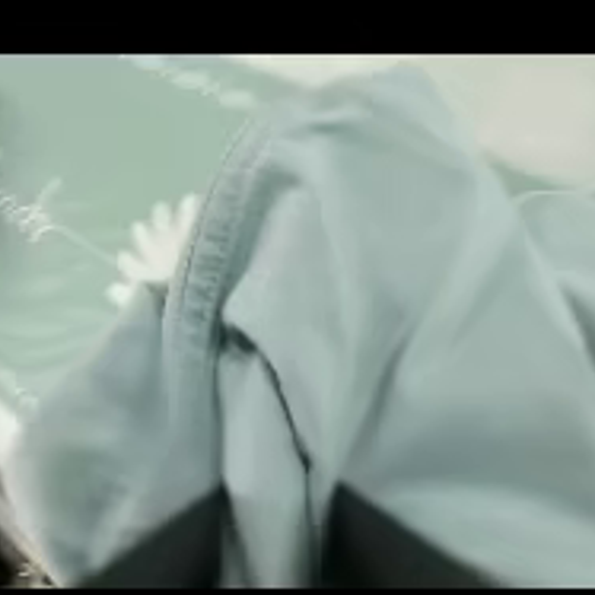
Let me know the depth of the surface at [447, 74]. Tell me briefly.

The z-distance from the camera to the surface at [447, 74] is 32.0 centimetres.

How far from the camera would you say the surface at [151, 198] is? Tell me briefly.

The camera is separated from the surface at [151, 198] by 42.6 centimetres.

I want to know how far the surface at [90, 211] is from the camera. Tell me briefly.

The surface at [90, 211] has a depth from the camera of 45.8 centimetres.

